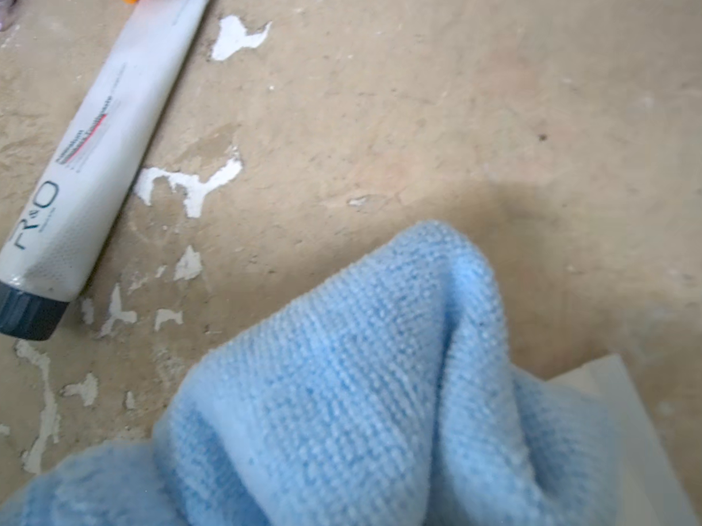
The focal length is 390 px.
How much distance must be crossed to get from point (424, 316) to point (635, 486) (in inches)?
2.84

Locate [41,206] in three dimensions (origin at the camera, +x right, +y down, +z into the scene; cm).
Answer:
(-13.2, -2.2, 16.5)

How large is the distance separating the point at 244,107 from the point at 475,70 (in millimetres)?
95

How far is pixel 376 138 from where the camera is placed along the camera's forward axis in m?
0.141

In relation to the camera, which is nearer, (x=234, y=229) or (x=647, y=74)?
(x=647, y=74)

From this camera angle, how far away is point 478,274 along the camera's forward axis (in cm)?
8.3

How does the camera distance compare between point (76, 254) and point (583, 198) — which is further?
point (76, 254)

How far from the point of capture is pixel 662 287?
0.101m

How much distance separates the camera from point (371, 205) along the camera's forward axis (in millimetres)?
137

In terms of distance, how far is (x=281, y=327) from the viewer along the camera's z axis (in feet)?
0.268

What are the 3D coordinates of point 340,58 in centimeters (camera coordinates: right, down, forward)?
(-0.4, -7.4, 15.5)

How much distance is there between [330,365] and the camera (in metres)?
0.072

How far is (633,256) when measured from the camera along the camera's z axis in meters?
0.105

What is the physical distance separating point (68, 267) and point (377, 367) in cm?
16.4

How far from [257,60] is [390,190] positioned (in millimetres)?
87

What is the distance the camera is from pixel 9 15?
26.9 centimetres

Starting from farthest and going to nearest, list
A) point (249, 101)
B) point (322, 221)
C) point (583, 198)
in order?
point (249, 101) → point (322, 221) → point (583, 198)

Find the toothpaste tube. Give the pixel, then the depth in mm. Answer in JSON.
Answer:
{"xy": [100, 161], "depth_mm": 172}
